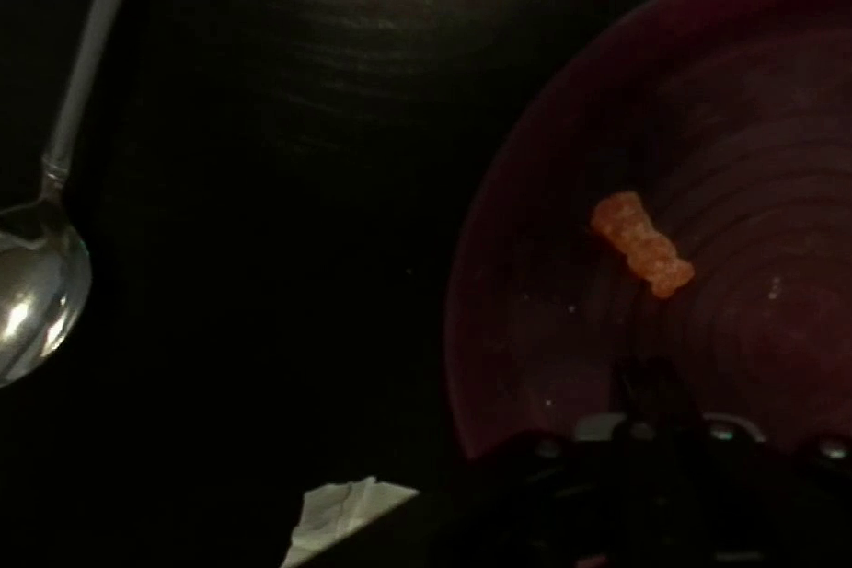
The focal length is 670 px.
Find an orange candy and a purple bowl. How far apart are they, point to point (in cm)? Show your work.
Orange candy: pixel (643, 244), depth ≈ 17.7 cm
Purple bowl: pixel (843, 185), depth ≈ 17.1 cm
Difference in the image plane ≈ 5.1 cm
Depth difference = 17.7 − 17.1 = 0.6 cm
Straight-line distance = √(difference in the image plane² + depth difference²) = √(5.1² + 0.6²) = 5.1 cm
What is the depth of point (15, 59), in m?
0.18
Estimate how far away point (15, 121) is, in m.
0.19
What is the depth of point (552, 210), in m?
0.18
